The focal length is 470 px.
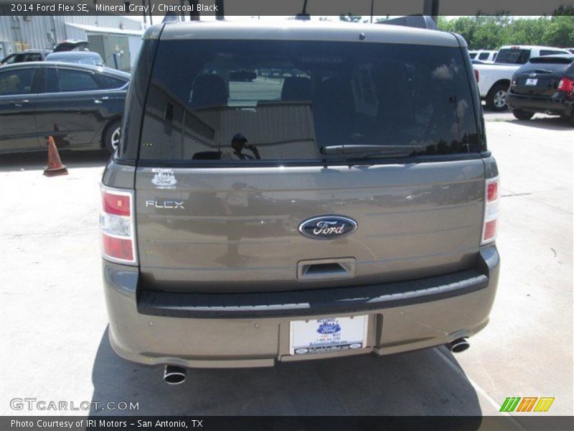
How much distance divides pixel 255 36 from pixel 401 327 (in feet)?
5.14

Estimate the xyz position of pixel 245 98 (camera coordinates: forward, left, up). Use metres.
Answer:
(2.26, 0.20, 0.56)

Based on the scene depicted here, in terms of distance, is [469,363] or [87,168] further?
[87,168]

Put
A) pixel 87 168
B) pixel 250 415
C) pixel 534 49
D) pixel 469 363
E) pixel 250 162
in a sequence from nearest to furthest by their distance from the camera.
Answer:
pixel 250 162 < pixel 250 415 < pixel 469 363 < pixel 87 168 < pixel 534 49

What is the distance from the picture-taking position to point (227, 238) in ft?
6.98

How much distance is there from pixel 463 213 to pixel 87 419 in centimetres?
228

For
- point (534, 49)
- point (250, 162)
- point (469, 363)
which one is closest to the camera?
point (250, 162)

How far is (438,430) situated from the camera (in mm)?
2475

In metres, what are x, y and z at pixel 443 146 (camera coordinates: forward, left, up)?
(2.39, -0.80, 0.35)

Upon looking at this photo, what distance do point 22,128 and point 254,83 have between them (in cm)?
723

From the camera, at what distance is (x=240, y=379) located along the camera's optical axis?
9.40 ft

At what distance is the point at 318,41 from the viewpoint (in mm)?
2248

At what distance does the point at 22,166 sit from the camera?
8289 mm

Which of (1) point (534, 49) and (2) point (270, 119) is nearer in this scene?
(2) point (270, 119)

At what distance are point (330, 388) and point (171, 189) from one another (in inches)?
61.4

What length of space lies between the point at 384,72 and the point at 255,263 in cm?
117

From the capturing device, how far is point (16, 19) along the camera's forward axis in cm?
3388

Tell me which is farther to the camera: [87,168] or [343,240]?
[87,168]

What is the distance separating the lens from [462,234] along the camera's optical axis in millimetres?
2441

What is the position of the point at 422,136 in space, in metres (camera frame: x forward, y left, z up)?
(2.37, -0.69, 0.40)

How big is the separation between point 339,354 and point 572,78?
489 inches

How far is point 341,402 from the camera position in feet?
8.76

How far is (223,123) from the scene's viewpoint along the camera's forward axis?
2148 mm
